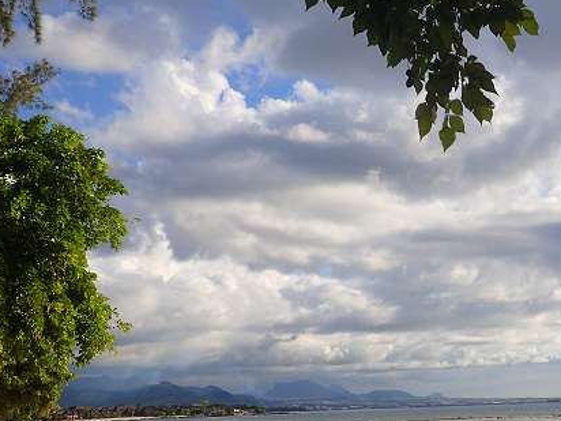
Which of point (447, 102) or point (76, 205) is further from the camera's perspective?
point (76, 205)

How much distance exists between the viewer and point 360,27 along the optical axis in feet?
15.9

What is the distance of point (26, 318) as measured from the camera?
2035 centimetres

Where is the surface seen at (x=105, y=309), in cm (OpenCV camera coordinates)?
(-589, 343, 2622)

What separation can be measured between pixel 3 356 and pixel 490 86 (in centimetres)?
2309

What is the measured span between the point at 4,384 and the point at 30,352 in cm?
1326

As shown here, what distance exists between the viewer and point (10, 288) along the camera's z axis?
64.6 feet

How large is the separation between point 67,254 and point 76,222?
1.32 meters

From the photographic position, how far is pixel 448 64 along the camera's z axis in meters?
4.77

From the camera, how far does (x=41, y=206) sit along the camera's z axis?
774 inches

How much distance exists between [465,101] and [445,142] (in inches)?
11.3

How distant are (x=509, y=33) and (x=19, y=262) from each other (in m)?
17.1

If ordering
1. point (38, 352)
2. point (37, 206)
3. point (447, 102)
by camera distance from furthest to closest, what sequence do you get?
point (38, 352), point (37, 206), point (447, 102)

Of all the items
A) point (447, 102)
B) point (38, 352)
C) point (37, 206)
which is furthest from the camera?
point (38, 352)

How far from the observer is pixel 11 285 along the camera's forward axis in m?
19.6

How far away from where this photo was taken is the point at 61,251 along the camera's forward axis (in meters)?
19.9

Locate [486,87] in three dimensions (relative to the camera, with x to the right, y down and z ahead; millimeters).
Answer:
(1331, -790, 4700)

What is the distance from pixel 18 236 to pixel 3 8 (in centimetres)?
772

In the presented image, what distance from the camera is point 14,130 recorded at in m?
21.3

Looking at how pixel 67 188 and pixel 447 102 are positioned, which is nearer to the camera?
pixel 447 102

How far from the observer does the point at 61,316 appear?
23600 mm

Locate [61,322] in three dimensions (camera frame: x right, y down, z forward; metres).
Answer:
(-6.56, 3.43, 23.49)
